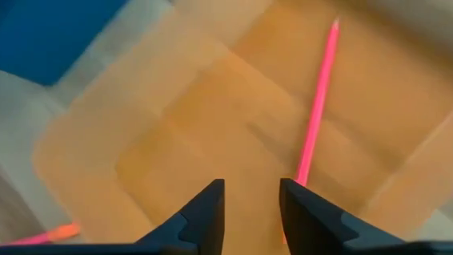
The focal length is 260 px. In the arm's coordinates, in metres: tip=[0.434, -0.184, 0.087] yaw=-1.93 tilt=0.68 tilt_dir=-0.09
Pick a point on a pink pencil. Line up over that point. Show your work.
Pink pencil: pixel (318, 104)
Spot straight below the gripper: (269, 204)
Offset right in the picture ≈ 0.041 m
Offset up in the picture ≈ 0.075 m
Picture right, in the arm's axes = (cos(yaw), sin(yaw)) = (cos(-1.93), sin(-1.93)) = (-0.352, -0.936)
Picture up, in the arm's axes = (-sin(yaw), cos(yaw)) = (0.936, -0.352)
Move = offset right × picture right + offset up × picture up = 0.041 × (-0.352, -0.936) + 0.075 × (0.936, -0.352) = (0.056, -0.065) m
Target = tip + move = (0.434, -0.184) + (0.056, -0.065) = (0.490, -0.249) m
Length of the move = √(0.056² + (-0.065)²) = 0.086 m
Lined up already (within 0.02 m)? 0.086 ≥ 0.02, so no
